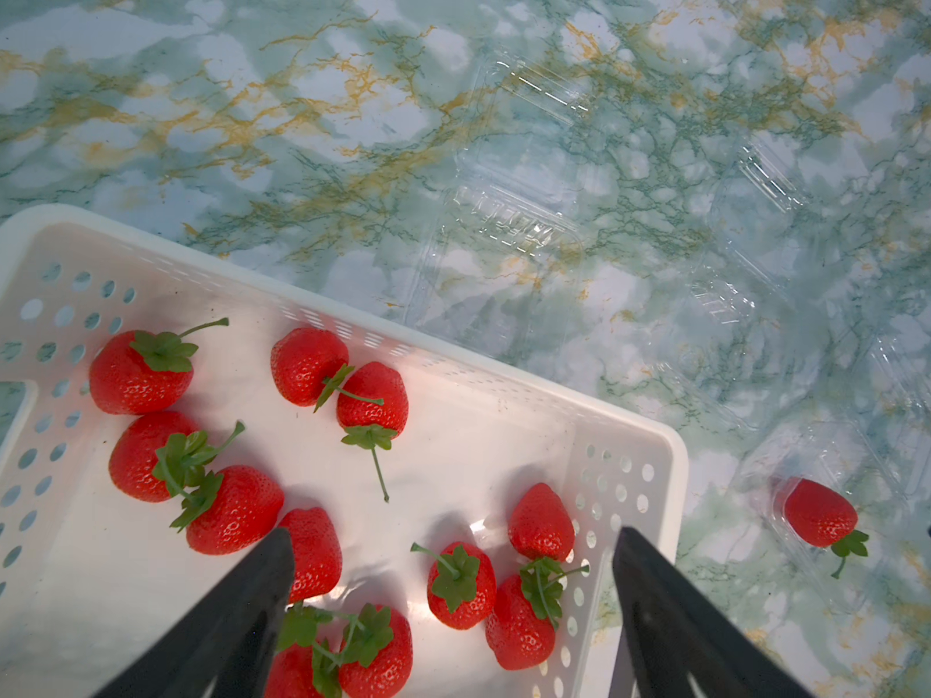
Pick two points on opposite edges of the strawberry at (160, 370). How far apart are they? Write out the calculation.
Actual size ≈ 3.5 cm
Edge pixels: (156, 334), (166, 407)
Size in the image = √((166 − 156)² + (407 − 334)²) = 74 px
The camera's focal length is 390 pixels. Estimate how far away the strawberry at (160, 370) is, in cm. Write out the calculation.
Distance from the camera = focal length × actual size / size in the image = 390 × 3.5 / 74 = 18.4 cm
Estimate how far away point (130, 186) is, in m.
0.221
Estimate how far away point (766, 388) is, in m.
0.316
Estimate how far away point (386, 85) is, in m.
0.263
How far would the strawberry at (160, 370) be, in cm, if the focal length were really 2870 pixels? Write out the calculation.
Distance from the camera = focal length × actual size / size in the image = 2870 × 3.5 / 74 = 135.7 cm
